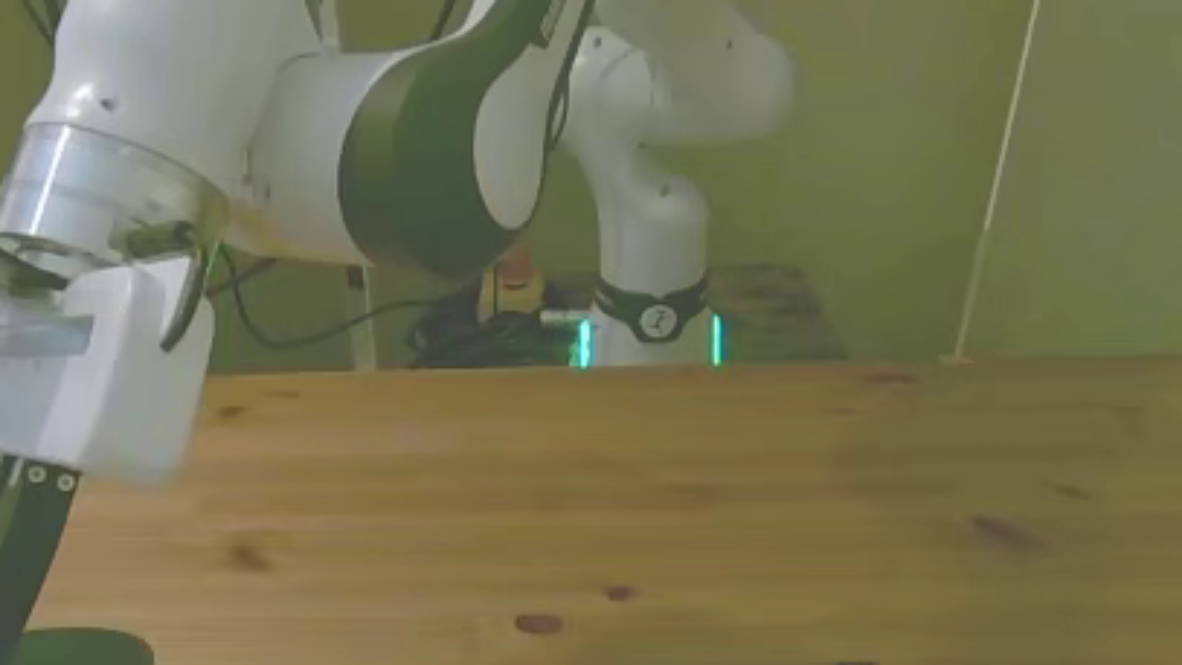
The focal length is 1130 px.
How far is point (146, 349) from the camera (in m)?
0.376
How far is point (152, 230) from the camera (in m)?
0.413
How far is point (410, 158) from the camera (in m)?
0.457
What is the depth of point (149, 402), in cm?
37.5
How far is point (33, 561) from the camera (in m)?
0.437
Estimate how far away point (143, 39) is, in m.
0.427
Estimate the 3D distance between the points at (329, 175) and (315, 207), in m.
0.018
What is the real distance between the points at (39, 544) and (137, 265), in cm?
12.5
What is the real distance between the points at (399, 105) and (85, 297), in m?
0.150
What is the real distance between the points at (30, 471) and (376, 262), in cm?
17.2
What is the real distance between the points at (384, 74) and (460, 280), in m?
0.093
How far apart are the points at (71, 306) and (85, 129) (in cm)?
7.1
